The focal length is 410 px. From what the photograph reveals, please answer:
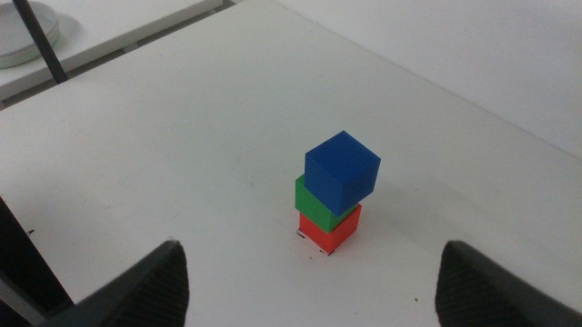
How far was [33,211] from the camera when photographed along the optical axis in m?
0.510

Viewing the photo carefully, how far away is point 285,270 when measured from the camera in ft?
1.509

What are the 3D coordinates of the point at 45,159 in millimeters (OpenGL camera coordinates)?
(-329, 8, -566)

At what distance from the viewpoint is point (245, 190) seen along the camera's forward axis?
53.5 centimetres

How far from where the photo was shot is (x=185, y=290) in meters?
0.117

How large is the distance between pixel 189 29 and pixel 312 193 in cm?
52.4

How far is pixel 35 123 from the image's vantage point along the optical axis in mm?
614

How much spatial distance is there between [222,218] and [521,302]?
442 mm

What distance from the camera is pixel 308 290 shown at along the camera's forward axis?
0.445m

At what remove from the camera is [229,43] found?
767 millimetres

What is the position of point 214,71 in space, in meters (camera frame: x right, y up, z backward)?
(-0.122, 0.162, -0.708)

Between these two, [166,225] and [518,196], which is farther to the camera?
[518,196]

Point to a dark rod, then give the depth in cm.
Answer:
[41,41], 61.8 cm

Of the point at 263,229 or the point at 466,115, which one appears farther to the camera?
the point at 466,115

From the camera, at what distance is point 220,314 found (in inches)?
16.79

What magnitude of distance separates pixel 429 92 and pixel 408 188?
0.218 meters

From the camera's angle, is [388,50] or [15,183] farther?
[388,50]

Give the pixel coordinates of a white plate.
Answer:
(23, 37)

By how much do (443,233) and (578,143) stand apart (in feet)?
0.773
